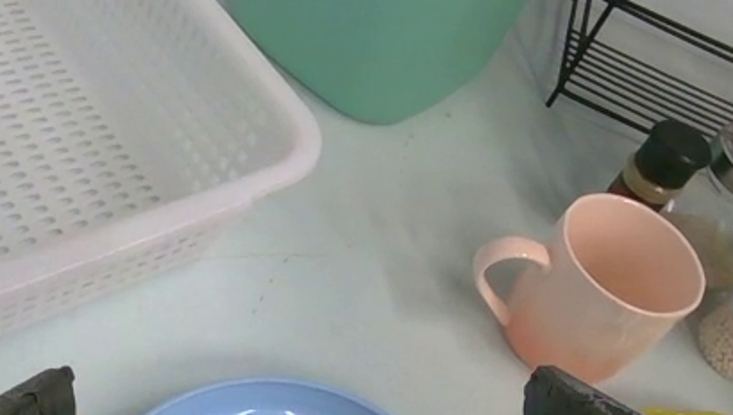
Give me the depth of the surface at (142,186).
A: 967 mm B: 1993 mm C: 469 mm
C: 469 mm
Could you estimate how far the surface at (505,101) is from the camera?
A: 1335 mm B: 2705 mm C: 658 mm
C: 658 mm
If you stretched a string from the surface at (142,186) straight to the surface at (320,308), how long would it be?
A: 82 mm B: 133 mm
B: 133 mm
